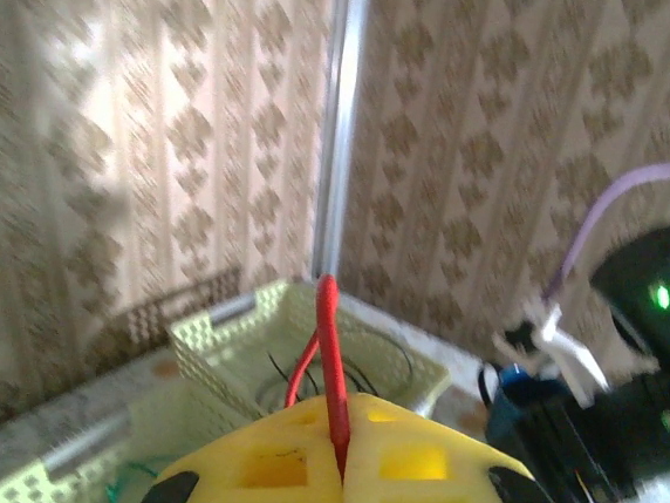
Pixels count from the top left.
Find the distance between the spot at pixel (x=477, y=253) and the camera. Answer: about 71.9 cm
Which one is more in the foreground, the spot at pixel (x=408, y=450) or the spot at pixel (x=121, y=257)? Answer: the spot at pixel (x=408, y=450)
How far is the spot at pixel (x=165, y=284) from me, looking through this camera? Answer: about 64.2 cm
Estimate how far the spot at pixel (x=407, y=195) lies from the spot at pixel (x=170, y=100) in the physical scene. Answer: about 39.7 cm
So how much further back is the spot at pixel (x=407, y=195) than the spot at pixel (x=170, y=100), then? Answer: about 21.4 cm
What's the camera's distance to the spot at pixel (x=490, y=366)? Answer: about 69.2 cm
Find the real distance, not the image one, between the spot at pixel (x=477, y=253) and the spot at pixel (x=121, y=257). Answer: about 51.5 cm
